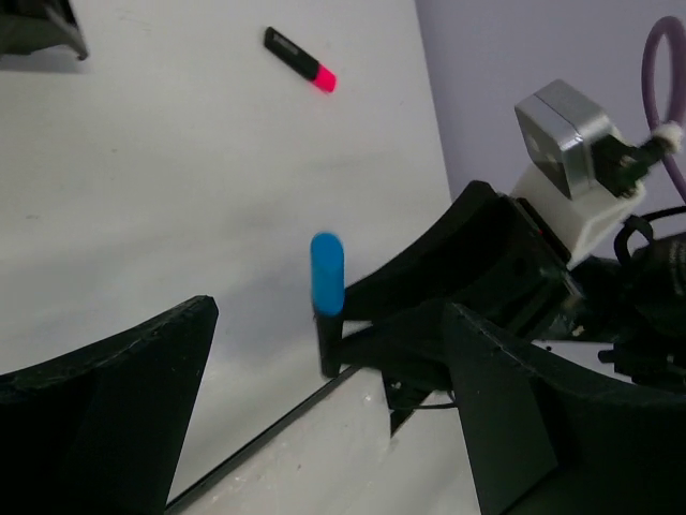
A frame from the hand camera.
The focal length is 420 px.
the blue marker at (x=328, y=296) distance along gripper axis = 4.5 cm
